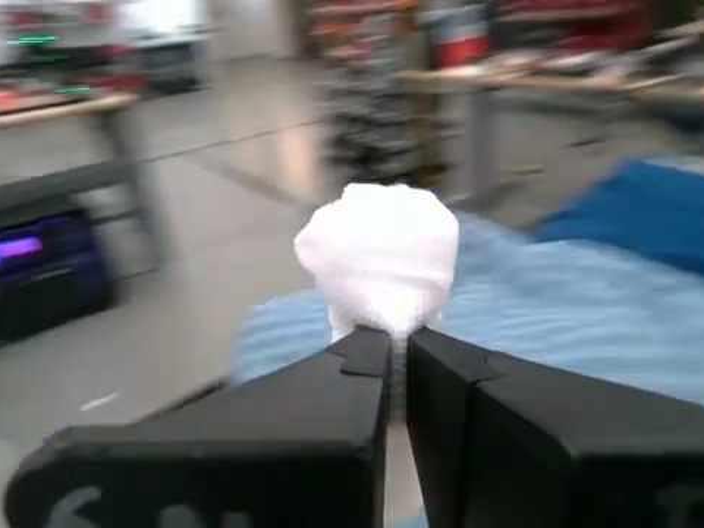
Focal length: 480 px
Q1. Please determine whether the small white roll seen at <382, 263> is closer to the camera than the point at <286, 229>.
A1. Yep

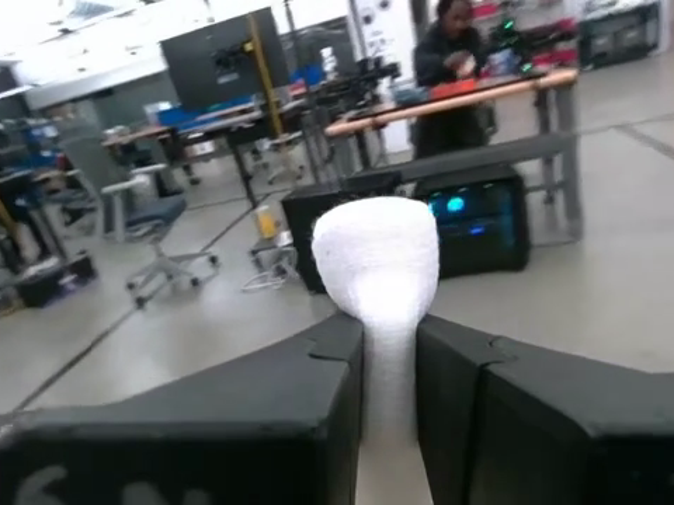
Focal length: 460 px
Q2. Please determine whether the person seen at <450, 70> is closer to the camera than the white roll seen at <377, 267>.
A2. Nope

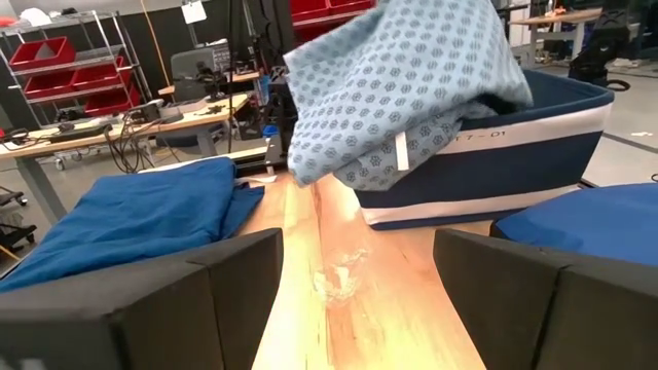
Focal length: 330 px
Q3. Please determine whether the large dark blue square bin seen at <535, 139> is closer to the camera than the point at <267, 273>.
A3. Nope

